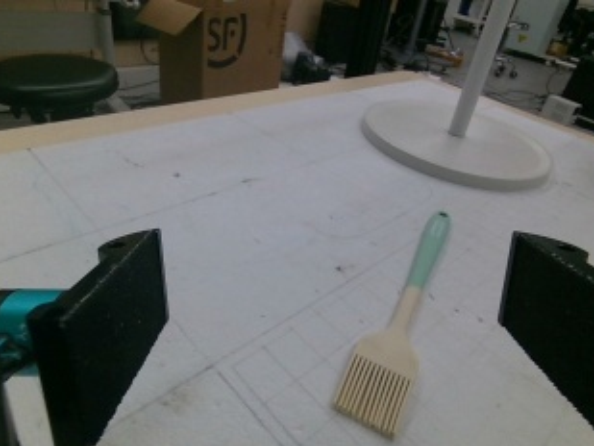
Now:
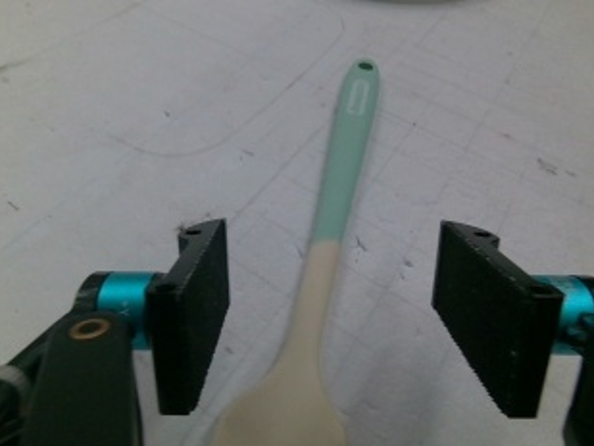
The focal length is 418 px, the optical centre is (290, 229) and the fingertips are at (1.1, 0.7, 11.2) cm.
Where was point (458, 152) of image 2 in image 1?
[493, 267]
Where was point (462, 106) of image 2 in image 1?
[500, 246]
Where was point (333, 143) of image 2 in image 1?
[421, 247]
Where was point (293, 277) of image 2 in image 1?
[394, 301]
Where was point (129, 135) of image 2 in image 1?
[312, 222]
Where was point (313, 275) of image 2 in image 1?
[405, 300]
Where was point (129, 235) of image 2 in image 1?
[313, 266]
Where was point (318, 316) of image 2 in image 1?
[406, 318]
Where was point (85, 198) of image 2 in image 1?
[291, 246]
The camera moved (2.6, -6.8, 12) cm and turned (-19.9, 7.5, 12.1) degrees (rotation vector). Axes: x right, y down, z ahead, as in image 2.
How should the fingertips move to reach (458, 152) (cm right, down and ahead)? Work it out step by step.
Same point in image 1: (493, 267)
Lens distortion: small
Without the rotation = (493, 267) rotated by (19.9, -7.5, -12.1) degrees = (425, 84)
Parallax in y = 84 - 152 = -68 px
Pixels from centre = 84 - 229 = -145 px
Depth = (focal length × move down - pixels from centre × move ahead) / parallax = (418 × (-6.8) - (-145) × 12) / (-68) = (-2842.4 - (-1740)) / (-68) = -1102.4 / (-68) = 16.2 cm
Right of the camera = (x - centre x) × depth / focal length = (458 - 290) × 16.2 / 418 = 6.5 cm
Down from the camera = (y - centre y) × depth / focal length = (152 - 229) × 16.2 / 418 = -3.0 cm
From the fingertips = (right, down, depth) - fingertips = (6.5, -3.0, 16.2) - (1.1, 0.7, 11.2) = (5.4, -3.7, 5.0) cm
Between the fingers? no
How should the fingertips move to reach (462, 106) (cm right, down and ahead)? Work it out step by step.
Same point in image 1: (500, 246)
Lens distortion: small
Without the rotation = (500, 246) rotated by (19.9, -7.5, -12.1) degrees = (430, 60)
Parallax in y = 60 - 106 = -46 px
Pixels from centre = 60 - 229 = -169 px
Depth = (focal length × move down - pixels from centre × move ahead) / parallax = (418 × (-6.8) - (-169) × 12) / (-46) = (-2842.4 - (-2028)) / (-46) = -814.4 / (-46) = 17.7 cm
Right of the camera = (x - centre x) × depth / focal length = (462 - 290) × 17.7 / 418 = 7.3 cm
Down from the camera = (y - centre y) × depth / focal length = (106 - 229) × 17.7 / 418 = -5.2 cm
From the fingertips = (right, down, depth) - fingertips = (7.3, -5.2, 17.7) - (1.1, 0.7, 11.2) = (6.2, -5.9, 6.5) cm
Between the fingers? no
